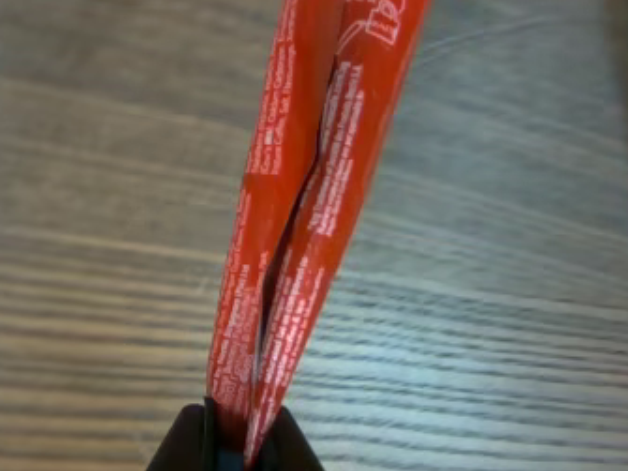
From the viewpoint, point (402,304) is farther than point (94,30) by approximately 60 mm.
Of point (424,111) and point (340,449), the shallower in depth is point (424,111).
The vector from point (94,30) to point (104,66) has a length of 8 mm.
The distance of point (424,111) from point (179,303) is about 82 mm.
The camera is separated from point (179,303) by 164 mm.
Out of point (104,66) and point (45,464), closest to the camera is point (104,66).
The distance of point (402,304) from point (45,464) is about 117 mm.
